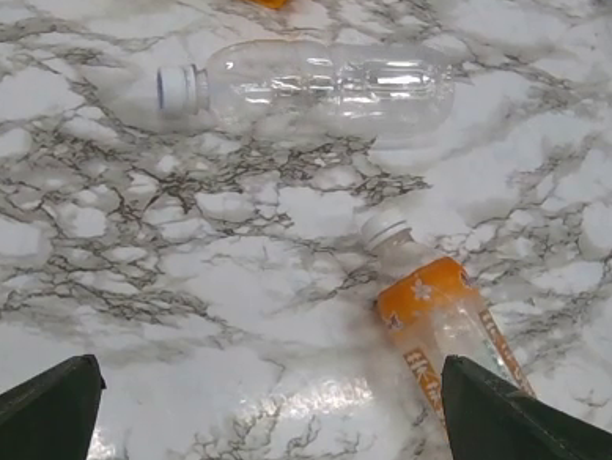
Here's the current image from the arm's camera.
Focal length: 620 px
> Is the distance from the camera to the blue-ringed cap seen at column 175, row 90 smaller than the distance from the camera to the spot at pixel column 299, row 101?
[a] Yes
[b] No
a
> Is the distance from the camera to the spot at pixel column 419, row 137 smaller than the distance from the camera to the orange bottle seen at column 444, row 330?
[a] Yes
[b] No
b
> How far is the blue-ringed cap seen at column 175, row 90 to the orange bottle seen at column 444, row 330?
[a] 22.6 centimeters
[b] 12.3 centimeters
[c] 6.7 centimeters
a
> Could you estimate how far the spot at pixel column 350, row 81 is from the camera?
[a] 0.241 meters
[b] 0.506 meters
b
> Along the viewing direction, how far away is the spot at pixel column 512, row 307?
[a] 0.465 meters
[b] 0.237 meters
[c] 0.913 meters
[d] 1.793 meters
a
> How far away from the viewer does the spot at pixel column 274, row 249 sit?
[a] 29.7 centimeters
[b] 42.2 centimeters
b
